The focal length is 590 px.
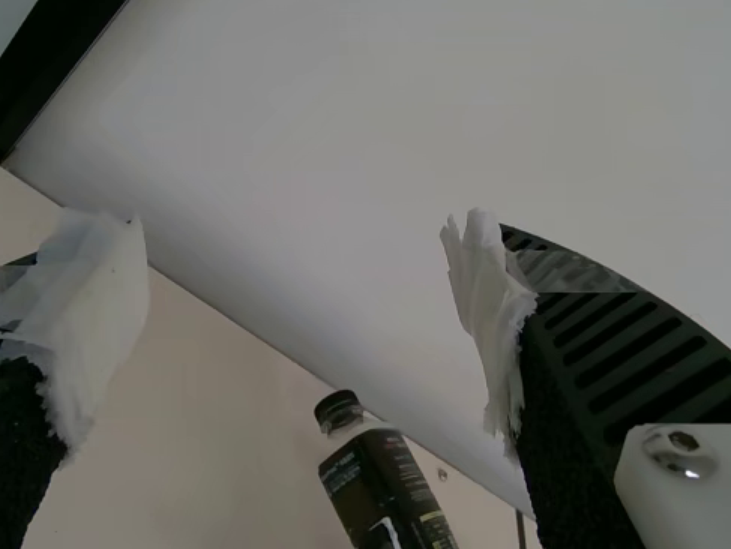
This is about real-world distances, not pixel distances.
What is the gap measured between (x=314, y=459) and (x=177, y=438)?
15.1cm

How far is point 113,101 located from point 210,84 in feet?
0.28

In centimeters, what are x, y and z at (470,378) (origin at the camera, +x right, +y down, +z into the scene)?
(11.5, 11.4, 66.3)

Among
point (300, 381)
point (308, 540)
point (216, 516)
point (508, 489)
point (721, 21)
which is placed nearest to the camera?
point (721, 21)

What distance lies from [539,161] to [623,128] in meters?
0.06

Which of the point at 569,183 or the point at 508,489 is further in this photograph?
the point at 508,489

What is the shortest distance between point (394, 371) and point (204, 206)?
0.932 feet

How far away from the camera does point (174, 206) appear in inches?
20.61

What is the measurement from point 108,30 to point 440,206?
294 millimetres

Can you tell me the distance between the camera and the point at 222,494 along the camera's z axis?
486 millimetres

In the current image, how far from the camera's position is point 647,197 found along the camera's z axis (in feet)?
1.58

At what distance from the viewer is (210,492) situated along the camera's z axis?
47.9cm

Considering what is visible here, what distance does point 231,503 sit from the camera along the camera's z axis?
1.606ft

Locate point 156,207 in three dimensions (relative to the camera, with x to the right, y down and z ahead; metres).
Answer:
(-0.192, -0.061, 0.527)

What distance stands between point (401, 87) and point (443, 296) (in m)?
0.23

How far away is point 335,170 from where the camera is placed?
48.3 centimetres

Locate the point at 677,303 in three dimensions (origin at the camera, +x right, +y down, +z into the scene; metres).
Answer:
(0.293, 0.027, 0.564)

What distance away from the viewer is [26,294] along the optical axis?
9.5 centimetres

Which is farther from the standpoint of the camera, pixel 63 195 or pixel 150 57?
pixel 63 195

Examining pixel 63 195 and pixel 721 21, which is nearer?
pixel 721 21

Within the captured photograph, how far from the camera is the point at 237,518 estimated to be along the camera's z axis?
0.49m

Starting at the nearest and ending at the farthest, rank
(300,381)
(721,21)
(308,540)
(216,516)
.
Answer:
(721,21) < (216,516) < (308,540) < (300,381)

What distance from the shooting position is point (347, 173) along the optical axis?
0.48 m
